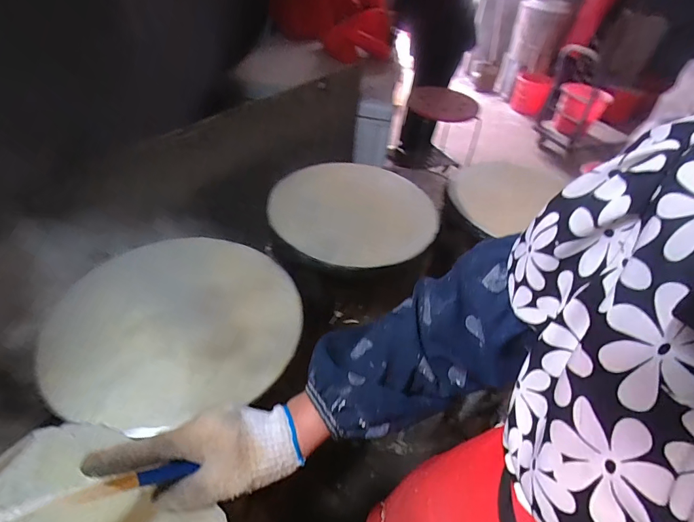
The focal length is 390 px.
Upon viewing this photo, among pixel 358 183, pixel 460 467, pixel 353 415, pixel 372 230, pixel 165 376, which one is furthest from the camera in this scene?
pixel 358 183

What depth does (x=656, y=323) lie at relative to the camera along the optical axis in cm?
19.9

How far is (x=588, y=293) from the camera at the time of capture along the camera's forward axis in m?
0.23

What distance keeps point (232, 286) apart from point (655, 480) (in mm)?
606

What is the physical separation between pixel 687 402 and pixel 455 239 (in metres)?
0.84

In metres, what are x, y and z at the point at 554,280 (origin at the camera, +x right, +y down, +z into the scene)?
(0.137, 0.013, 0.256)

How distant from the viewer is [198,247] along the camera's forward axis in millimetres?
731

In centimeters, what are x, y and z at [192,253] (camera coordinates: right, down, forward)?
(-28.2, -1.4, 71.0)

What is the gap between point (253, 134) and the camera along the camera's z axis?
1180 millimetres

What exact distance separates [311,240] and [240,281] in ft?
0.64

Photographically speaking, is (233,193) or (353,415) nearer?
(353,415)

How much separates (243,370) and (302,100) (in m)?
0.94

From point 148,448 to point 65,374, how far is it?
30.4 cm

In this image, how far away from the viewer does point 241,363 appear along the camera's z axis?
23.15 inches

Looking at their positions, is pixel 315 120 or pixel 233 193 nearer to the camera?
pixel 233 193

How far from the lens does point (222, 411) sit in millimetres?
365

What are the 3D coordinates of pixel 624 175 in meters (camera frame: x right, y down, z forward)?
(0.151, -0.047, 0.212)

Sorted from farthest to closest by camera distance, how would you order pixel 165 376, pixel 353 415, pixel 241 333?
pixel 241 333 > pixel 165 376 > pixel 353 415

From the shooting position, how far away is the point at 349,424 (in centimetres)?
37.1

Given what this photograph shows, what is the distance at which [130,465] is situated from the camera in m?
0.33

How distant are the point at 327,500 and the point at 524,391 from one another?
1.21 m

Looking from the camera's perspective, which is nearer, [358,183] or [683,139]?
[683,139]

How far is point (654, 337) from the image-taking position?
0.20m
